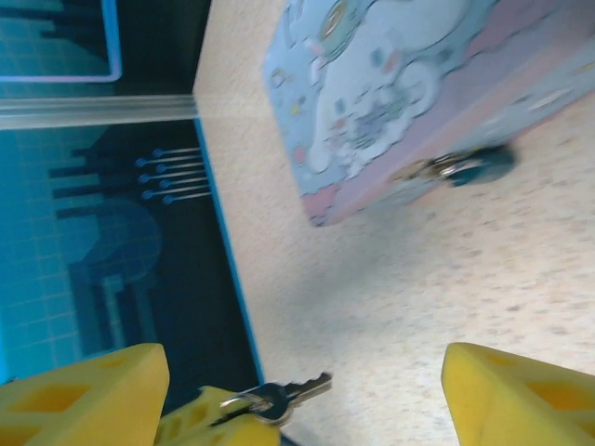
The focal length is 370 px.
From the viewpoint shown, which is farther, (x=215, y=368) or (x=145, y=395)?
(x=215, y=368)

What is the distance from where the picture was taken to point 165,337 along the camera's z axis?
0.712 meters

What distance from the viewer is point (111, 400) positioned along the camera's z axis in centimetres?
6.9

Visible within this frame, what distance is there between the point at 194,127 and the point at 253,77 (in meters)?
0.418

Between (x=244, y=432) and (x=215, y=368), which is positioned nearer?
(x=244, y=432)

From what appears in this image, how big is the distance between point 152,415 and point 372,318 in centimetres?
26.5

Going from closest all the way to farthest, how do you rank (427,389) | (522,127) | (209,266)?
(522,127) < (427,389) < (209,266)

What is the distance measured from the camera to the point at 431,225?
24.6 cm

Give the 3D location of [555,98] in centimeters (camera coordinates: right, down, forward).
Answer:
(10.1, -5.0, 14.2)

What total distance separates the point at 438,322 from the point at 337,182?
13.2cm

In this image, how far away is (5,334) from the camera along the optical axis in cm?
61.7

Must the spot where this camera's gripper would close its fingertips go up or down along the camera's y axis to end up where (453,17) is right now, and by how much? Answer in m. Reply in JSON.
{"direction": "up", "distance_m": 0.105}

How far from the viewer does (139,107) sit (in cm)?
78.8

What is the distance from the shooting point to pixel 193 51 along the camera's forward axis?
2.288 feet

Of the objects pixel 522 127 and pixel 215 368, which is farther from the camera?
pixel 215 368

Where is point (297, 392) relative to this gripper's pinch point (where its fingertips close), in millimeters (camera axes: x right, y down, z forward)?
(-2, 25, 36)

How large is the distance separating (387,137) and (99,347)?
698 millimetres

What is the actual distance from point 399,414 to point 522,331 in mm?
164

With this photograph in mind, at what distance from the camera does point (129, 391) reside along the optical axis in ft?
0.249

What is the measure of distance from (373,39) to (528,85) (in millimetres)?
68

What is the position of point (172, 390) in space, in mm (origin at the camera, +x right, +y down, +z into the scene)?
(-242, 314, 692)

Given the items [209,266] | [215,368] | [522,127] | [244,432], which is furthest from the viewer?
[209,266]

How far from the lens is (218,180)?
0.728m

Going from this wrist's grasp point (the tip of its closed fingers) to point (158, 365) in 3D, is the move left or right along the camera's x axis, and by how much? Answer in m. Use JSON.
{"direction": "left", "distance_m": 0.036}

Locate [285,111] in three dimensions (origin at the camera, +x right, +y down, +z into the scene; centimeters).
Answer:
(-0.9, -7.7, 24.3)

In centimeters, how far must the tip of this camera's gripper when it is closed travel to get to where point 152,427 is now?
4.0

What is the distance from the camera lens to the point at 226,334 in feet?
2.479
